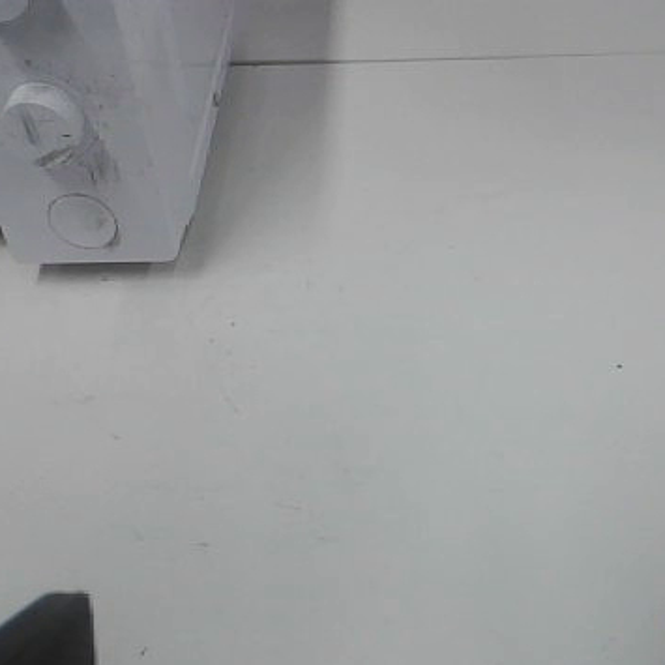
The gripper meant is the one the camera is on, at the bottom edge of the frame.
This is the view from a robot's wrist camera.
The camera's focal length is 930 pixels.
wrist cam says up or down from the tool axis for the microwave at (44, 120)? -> up
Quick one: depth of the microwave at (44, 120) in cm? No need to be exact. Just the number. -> 44
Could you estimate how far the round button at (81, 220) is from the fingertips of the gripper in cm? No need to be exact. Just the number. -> 44
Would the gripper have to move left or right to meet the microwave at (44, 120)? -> left
